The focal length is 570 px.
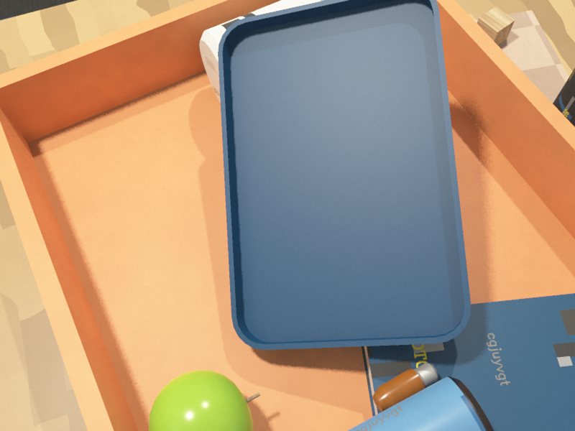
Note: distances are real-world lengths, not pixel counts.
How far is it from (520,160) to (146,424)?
0.37m

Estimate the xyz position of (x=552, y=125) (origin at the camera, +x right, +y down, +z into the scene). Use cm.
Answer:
(20.2, -6.9, 43.6)

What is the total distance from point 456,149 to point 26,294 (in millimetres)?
385

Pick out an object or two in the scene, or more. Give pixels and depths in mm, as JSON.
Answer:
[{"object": "tray", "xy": [341, 177], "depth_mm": 417}, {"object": "cube", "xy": [496, 24], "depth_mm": 551}, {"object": "plug", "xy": [405, 386], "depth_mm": 375}]

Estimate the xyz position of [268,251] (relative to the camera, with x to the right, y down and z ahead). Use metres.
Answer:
(-0.014, 0.027, 0.428)

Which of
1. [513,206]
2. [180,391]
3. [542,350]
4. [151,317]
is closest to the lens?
[180,391]

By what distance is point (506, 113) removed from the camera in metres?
0.48

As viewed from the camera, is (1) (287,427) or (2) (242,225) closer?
(1) (287,427)

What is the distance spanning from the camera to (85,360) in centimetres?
36.1

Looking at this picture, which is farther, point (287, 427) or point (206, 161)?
point (206, 161)

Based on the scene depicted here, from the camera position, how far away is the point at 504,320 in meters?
0.41

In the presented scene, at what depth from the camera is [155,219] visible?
48.7cm

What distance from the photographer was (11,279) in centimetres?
46.7

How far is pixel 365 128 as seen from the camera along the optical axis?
0.42 m

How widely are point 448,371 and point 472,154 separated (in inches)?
8.13

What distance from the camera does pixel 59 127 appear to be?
0.53 metres

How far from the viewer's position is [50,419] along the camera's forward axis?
41.7cm

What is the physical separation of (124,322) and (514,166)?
1.162 ft
